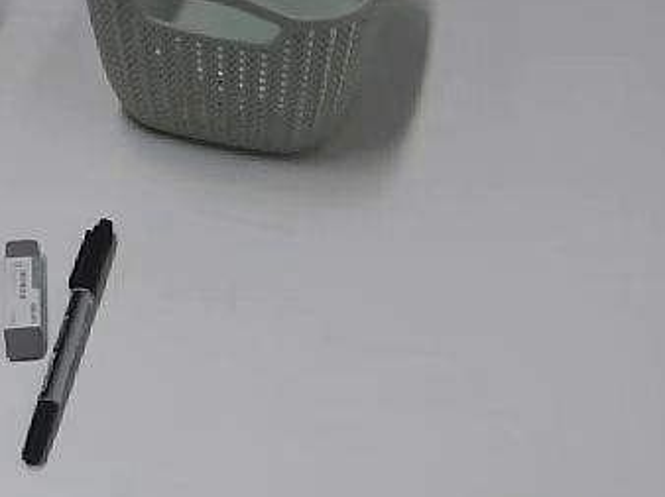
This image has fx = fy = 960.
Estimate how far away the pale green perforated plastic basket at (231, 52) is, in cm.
48.2
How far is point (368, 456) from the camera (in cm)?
40.2
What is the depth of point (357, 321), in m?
0.449
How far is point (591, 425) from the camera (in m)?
0.422
